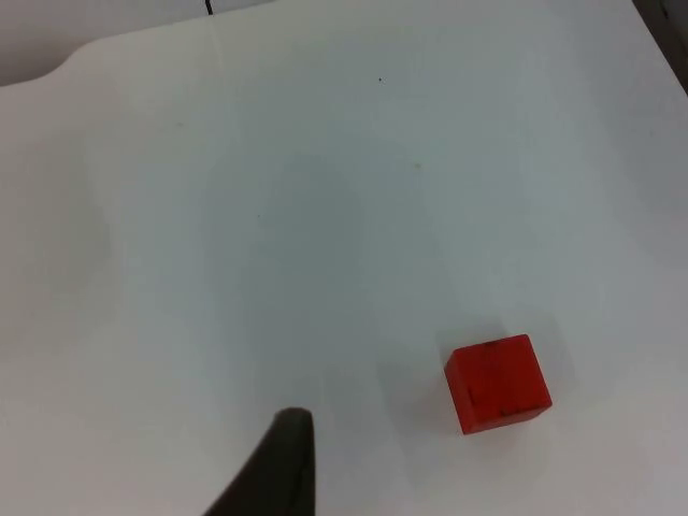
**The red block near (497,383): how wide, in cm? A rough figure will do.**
6 cm

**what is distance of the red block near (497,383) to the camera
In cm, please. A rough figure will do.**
41 cm

